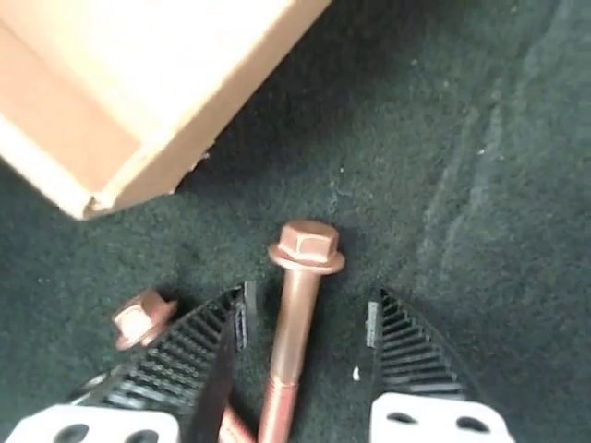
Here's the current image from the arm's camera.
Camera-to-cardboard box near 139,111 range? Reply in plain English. Approximately 11.7 cm.
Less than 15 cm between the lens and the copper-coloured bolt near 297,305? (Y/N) Y.
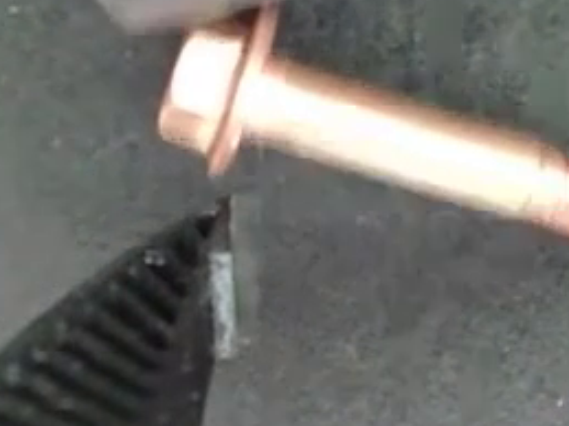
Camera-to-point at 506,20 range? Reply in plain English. Approximately 10.0 cm.
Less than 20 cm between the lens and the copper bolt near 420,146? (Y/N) Y.
